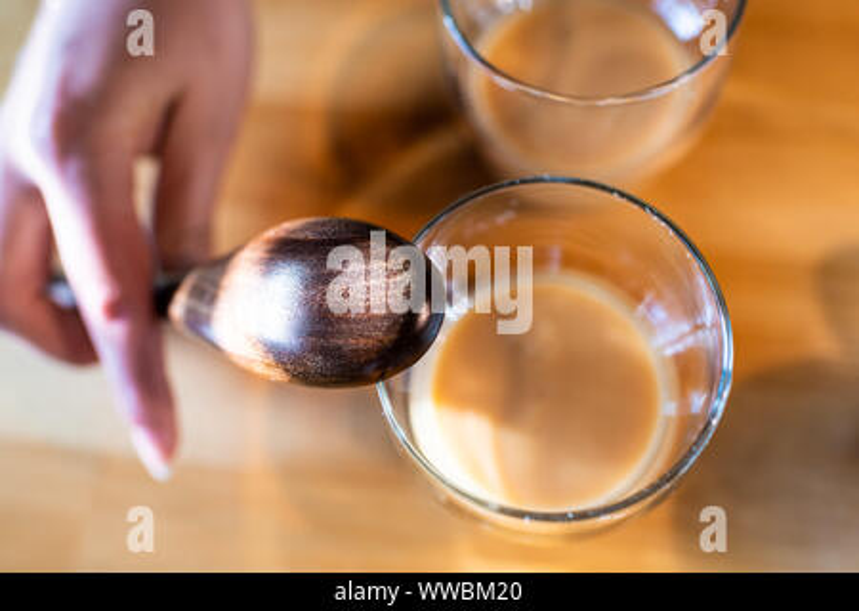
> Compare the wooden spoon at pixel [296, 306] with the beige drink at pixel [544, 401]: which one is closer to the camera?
wooden spoon
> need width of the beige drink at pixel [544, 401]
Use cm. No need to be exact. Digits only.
7
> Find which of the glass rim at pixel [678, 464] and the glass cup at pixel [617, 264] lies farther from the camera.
glass cup
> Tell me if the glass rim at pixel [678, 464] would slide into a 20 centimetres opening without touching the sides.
Yes
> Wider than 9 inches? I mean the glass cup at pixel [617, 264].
No
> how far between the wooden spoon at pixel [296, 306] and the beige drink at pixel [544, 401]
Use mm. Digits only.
107
